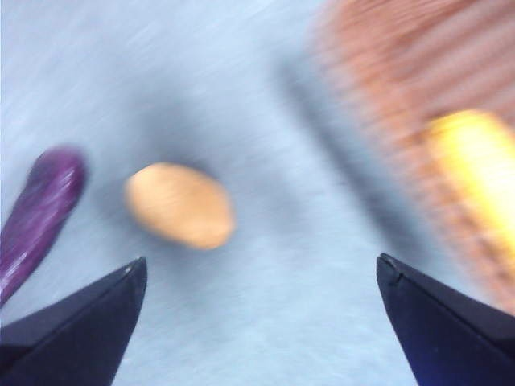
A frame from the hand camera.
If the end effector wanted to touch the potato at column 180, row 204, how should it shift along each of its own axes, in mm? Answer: left by 64 mm, down by 35 mm, forward by 146 mm
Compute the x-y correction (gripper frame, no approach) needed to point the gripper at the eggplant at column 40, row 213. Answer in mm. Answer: left by 175 mm, down by 44 mm
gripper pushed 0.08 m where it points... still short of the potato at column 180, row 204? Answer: yes
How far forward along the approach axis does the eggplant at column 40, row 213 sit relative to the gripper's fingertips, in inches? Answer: 5.9 in
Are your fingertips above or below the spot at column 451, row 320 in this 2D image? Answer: above
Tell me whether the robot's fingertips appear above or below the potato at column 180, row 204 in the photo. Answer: below
